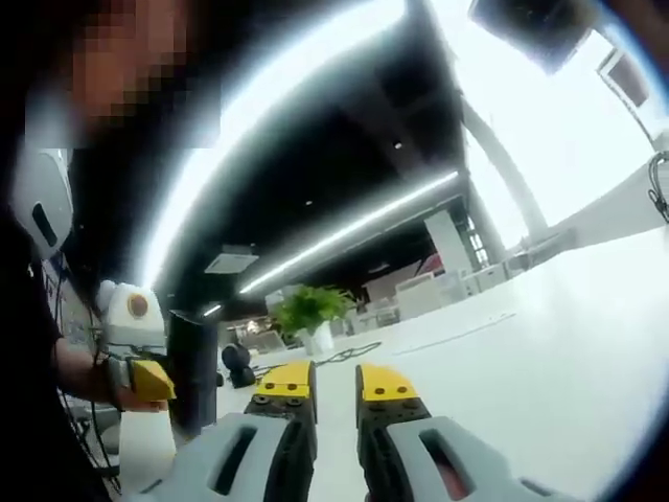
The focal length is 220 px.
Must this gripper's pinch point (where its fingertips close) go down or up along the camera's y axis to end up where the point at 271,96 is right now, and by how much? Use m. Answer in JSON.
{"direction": "up", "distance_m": 1.367}

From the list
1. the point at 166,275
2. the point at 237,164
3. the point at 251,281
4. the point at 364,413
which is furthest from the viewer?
the point at 251,281

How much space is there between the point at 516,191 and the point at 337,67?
2.275m

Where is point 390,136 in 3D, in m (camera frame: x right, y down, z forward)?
(0.561, -1.510, 2.417)

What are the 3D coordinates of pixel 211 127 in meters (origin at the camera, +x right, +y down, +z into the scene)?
(-1.204, -1.180, 1.464)

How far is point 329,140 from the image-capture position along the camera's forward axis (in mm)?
2243

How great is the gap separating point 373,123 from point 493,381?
260.9 centimetres

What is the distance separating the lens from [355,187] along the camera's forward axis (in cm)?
316.5

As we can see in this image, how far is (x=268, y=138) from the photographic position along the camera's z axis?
6.363 ft

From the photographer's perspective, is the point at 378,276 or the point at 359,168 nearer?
the point at 359,168

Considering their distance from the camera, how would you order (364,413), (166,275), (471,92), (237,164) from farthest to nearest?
(166,275)
(237,164)
(471,92)
(364,413)

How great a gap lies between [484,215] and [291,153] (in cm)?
343.2

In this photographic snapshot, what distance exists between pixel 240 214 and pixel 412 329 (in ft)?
9.383

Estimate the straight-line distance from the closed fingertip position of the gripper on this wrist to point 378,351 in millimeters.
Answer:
494

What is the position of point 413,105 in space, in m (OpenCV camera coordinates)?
(0.784, -1.761, 2.017)

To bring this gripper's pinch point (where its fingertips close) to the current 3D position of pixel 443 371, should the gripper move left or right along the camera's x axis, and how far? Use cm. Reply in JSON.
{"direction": "right", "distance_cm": 13.2}

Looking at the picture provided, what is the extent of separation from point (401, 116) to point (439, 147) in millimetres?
986

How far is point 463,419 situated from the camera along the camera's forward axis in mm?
135

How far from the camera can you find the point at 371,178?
3081 mm

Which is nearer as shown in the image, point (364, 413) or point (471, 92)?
point (364, 413)

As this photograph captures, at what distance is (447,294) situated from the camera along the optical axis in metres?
1.328

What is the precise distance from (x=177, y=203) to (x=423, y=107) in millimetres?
3171

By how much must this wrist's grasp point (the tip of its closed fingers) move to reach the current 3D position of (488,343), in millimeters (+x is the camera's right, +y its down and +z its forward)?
(219, 82, 154)

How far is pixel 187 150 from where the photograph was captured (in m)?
1.544

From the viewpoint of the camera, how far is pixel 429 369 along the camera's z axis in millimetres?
301

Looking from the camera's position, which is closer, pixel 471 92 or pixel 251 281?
pixel 471 92

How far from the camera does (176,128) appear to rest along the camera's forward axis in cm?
127.6
